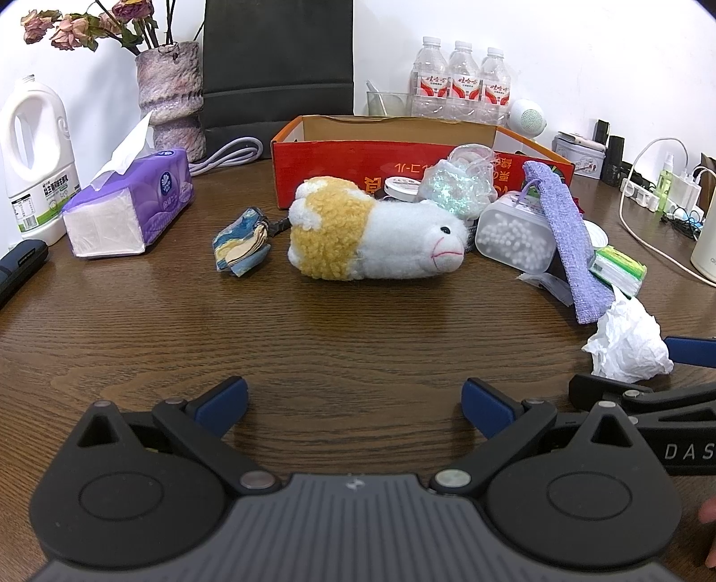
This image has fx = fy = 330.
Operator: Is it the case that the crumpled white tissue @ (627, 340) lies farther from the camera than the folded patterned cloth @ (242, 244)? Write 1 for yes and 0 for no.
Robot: 0
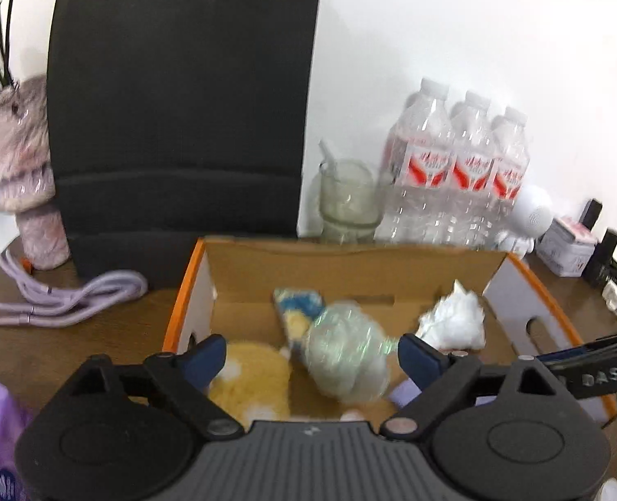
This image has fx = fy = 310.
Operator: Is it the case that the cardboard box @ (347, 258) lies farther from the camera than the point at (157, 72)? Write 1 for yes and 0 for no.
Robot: 1
